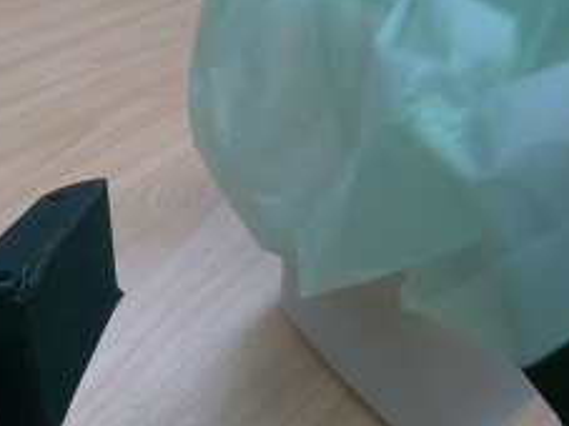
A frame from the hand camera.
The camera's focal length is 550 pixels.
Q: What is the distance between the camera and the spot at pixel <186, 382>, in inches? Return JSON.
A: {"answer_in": 8.6}
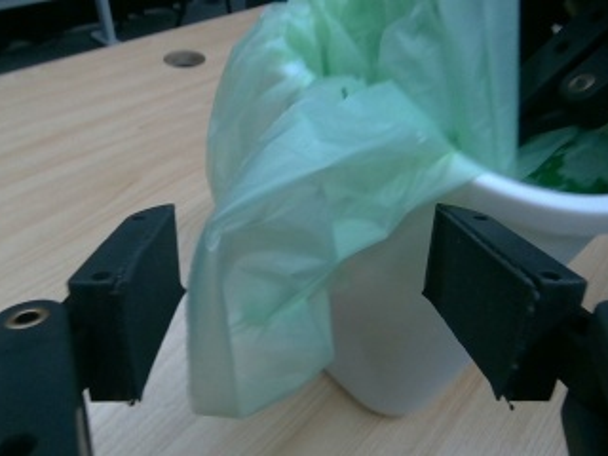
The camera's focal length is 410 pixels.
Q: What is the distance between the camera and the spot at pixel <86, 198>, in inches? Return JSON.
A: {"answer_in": 11.7}
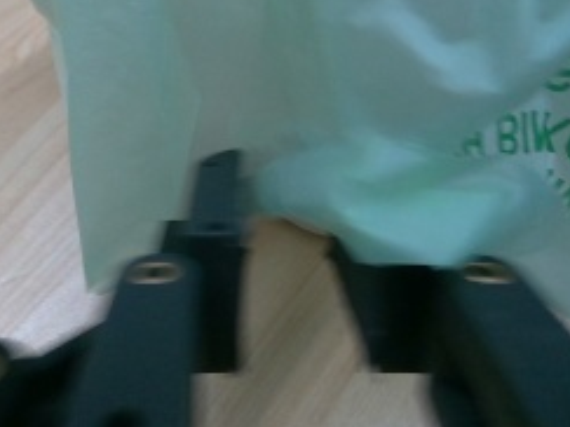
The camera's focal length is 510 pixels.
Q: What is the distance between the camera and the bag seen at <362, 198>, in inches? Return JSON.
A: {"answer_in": 3.5}
